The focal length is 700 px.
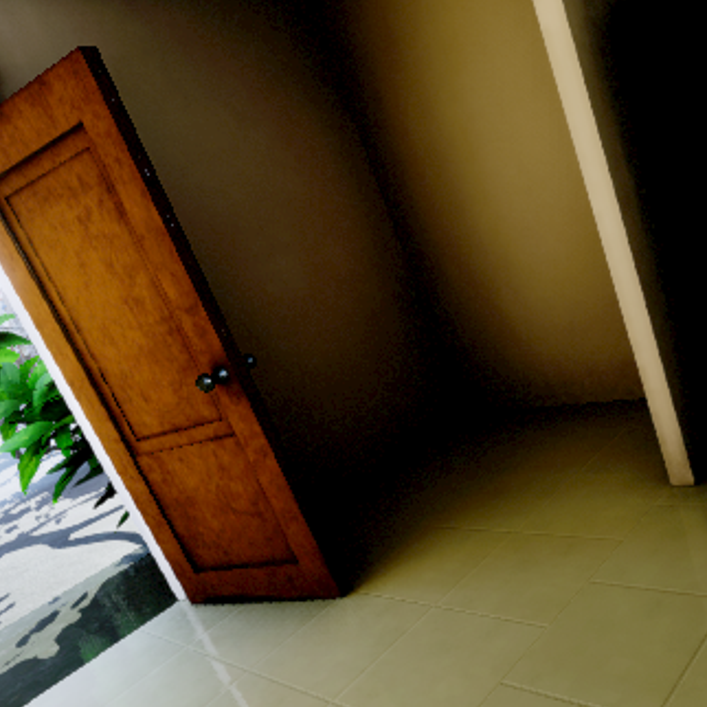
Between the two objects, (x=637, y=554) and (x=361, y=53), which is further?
(x=361, y=53)

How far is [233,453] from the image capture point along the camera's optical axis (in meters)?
2.88

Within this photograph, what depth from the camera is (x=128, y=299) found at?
291cm

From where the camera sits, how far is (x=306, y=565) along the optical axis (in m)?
2.86

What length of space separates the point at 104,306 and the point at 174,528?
1003 millimetres

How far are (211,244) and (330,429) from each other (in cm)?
114

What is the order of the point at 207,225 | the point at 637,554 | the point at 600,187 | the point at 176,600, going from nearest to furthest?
the point at 637,554, the point at 600,187, the point at 176,600, the point at 207,225

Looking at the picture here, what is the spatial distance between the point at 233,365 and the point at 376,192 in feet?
7.08

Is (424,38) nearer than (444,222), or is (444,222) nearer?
(424,38)

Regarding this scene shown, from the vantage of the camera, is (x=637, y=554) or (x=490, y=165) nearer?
(x=637, y=554)

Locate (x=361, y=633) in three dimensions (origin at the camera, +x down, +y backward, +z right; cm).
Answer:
(102, -248, 3)

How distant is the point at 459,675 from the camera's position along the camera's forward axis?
1.99 m

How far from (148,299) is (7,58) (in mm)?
1316

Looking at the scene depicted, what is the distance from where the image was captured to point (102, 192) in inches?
109

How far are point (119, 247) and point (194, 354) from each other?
46 cm

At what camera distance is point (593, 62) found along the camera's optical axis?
2326 mm

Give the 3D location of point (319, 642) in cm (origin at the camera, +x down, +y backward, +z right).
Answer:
(107, -255, -12)

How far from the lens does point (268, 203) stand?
4.05 m

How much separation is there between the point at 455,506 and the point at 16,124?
224 cm

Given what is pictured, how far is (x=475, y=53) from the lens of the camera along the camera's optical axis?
367 cm

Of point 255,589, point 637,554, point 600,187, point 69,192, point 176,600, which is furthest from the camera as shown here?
point 176,600

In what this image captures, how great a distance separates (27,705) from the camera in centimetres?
308

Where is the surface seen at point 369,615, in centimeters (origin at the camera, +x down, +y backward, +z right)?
(99, -257, 7)
